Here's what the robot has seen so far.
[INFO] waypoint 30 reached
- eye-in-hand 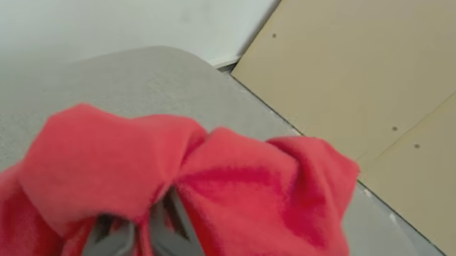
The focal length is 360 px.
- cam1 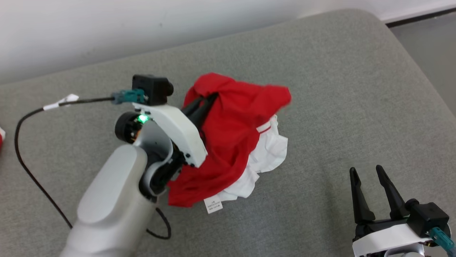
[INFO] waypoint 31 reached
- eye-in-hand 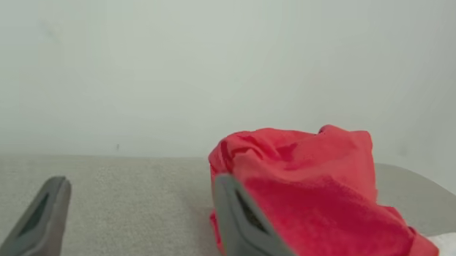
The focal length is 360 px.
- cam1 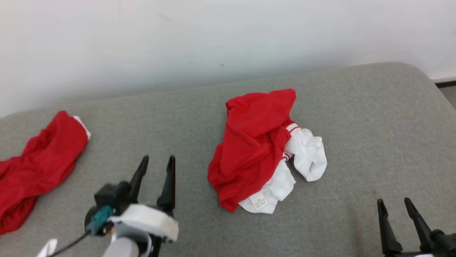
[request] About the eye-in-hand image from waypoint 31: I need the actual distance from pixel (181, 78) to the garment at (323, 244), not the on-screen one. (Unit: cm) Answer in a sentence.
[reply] I'd say 42 cm.
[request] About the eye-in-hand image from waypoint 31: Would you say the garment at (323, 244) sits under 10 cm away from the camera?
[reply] No.
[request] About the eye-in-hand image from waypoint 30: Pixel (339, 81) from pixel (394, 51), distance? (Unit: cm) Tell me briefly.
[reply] roughly 18 cm
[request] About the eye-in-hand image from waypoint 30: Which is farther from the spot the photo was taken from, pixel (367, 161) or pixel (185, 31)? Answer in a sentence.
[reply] It would be pixel (367, 161).
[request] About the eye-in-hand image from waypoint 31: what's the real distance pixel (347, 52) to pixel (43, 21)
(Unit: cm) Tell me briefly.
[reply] 57 cm or so.
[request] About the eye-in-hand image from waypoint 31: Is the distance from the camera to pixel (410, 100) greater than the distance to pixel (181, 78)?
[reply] Yes.
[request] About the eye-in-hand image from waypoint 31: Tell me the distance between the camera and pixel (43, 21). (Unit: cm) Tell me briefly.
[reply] About 42 cm from the camera.
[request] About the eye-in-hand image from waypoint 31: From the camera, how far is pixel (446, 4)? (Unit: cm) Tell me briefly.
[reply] Depth: 84 cm.
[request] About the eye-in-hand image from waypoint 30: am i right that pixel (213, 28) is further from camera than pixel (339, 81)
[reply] No.
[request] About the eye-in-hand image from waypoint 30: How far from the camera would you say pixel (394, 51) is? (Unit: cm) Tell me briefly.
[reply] Close to 124 cm.
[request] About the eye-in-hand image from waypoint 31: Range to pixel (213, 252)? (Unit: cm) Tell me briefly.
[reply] Close to 25 cm.
